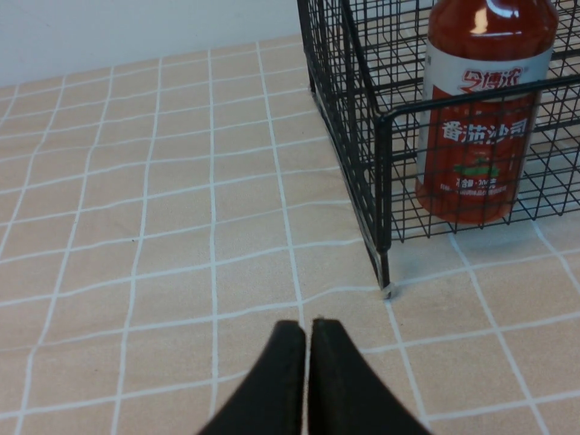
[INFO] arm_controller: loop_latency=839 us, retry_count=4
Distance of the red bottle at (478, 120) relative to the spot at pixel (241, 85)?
approx 30.2 centimetres
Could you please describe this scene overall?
The photo shows a beige tiled surface with pale grout lines, with a black wire mesh structure and a red bottle with Chinese writing towards the upper right. The dark tips of a gripper show at the bottom edge. Most of the tiled surface is empty.
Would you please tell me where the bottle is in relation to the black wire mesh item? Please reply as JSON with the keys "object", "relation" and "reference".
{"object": "bottle", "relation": "in", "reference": "black wire mesh item"}
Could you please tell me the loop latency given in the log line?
The loop latency in the log line is 839 us.
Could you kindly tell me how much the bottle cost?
I'm sorry, but I can't tell the bottle's price from this photo.
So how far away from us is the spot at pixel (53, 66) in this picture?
Its depth is about 54.5 centimetres.
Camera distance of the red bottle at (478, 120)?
The depth is 22.7 centimetres.
